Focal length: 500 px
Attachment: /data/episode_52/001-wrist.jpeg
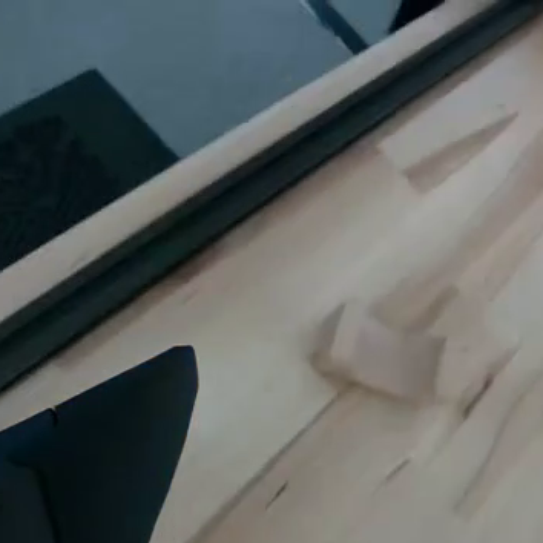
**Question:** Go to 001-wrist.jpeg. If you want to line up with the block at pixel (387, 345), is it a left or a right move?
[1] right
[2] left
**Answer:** 1

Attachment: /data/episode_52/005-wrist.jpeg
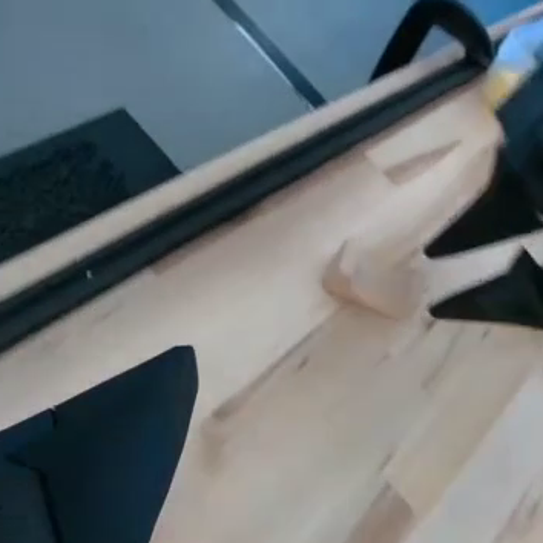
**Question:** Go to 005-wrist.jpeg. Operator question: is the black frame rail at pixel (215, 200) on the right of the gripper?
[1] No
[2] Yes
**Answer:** 1

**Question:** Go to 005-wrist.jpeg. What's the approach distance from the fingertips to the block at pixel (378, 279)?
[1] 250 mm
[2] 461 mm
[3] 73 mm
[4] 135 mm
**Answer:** 1

